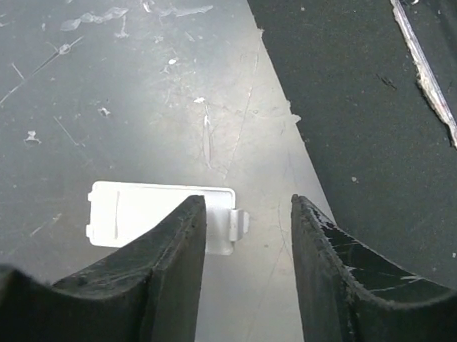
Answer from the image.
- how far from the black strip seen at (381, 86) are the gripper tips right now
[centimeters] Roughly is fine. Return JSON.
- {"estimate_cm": 6}
